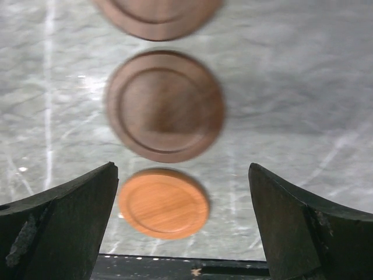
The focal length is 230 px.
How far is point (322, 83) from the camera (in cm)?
15.6
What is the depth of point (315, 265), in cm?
6.9
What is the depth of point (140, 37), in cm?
14.4
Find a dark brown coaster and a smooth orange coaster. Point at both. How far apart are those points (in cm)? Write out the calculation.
Dark brown coaster: pixel (165, 105), depth ≈ 17.2 cm
Smooth orange coaster: pixel (164, 203), depth ≈ 22.0 cm
Gap across the image ≈ 8.7 cm
Depth gap = 22.0 - 17.2 = 4.8 cm
Total distance = √(gap across the image² + depth gap²) = √(8.7² + 4.8²) = 9.9 cm
